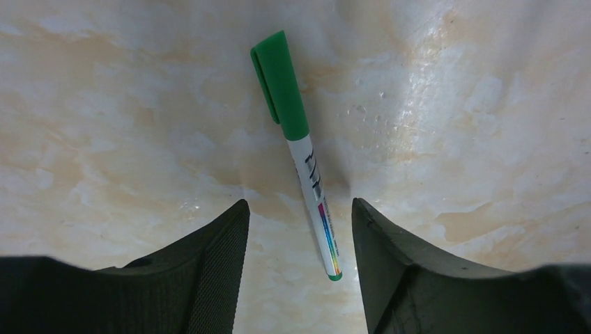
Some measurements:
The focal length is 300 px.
Q: Distance of the green marker located at column 306, row 163 from the lens? Give it in cm.
A: 13.3 centimeters.
Q: Roughly how far is the green marker located at column 306, row 163 from the point at column 402, row 209 in the actual scene? Give it in cm.
A: 6.6 centimeters.
Q: I need to know which of the point at column 291, row 282 and the point at column 402, row 209 is farther from the camera.
A: The point at column 291, row 282.
Q: I need to know if the point at column 237, row 216 is closer than 5 centimeters to the camera. (yes/no)
A: No.
Q: What is the distance between the point at column 291, row 282 and the point at column 169, row 218, measured point to point? Give it in cm.
A: 8.7 centimeters.
